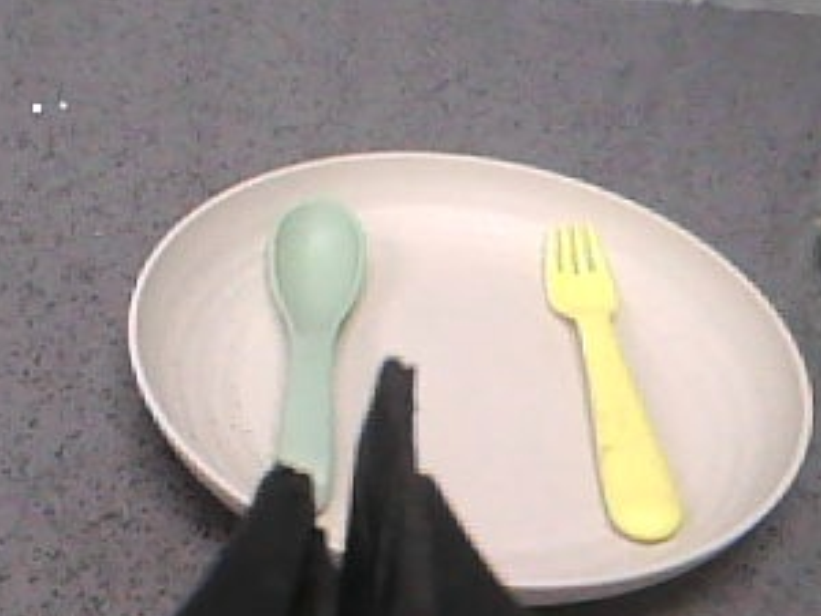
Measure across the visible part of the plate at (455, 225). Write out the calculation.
Real size ≈ 22.0 cm
Edge pixels: (145, 264), (797, 469)
Size in the image = √((797 - 145)² + (469 - 264)²) = 683 px
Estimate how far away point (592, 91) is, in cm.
66.2
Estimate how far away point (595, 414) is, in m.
0.446
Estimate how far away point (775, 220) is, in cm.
57.9
